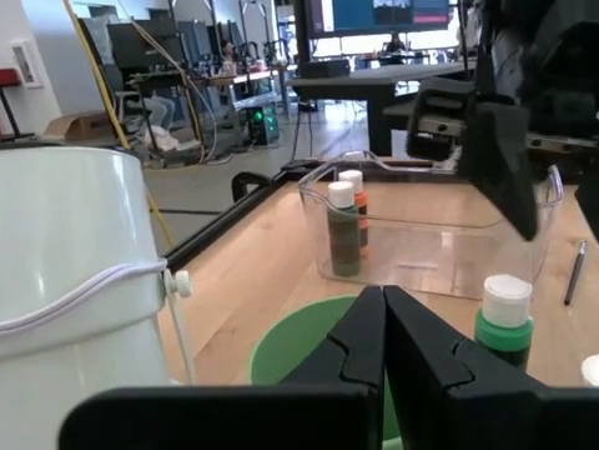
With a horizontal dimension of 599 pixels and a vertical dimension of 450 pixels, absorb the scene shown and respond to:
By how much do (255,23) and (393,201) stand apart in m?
4.399

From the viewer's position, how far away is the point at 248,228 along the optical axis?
24.18 inches

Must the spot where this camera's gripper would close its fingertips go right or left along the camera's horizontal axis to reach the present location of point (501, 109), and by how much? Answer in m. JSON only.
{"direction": "right", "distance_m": 0.093}

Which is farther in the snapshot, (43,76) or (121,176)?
(43,76)

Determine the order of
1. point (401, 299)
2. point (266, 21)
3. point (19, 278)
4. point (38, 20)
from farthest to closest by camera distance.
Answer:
1. point (38, 20)
2. point (266, 21)
3. point (19, 278)
4. point (401, 299)

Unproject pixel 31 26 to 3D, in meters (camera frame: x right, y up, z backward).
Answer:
(-3.085, 2.296, -5.021)

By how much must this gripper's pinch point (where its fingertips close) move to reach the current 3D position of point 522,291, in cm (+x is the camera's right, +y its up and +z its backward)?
(10.7, -1.8, -11.3)

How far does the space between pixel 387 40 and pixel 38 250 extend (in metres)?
1.364

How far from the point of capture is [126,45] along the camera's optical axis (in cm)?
385.6

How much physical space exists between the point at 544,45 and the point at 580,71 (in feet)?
0.086

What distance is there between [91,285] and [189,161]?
456.1cm

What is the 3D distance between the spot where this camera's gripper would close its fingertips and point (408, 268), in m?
0.309

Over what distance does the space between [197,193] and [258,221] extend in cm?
304.9

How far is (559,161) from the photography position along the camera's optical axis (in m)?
0.244

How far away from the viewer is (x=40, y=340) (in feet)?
0.635

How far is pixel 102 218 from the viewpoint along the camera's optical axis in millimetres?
214

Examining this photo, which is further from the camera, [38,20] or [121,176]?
[38,20]

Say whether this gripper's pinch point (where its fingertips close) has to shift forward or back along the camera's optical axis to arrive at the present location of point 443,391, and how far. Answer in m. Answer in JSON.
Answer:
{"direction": "back", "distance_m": 0.051}

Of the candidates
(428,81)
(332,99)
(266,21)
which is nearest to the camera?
(428,81)

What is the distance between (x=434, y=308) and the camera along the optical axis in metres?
0.378

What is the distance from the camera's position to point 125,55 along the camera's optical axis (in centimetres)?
387.9

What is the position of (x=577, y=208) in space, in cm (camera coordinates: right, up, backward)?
(40.1, 2.5, -54.3)

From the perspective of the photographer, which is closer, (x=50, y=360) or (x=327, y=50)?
(x=50, y=360)

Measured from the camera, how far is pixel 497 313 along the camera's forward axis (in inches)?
8.73

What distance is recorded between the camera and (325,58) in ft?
4.291

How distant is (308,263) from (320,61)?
0.996 meters

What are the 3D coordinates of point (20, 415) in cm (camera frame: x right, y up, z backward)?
(-13.1, -9.0, -20.4)
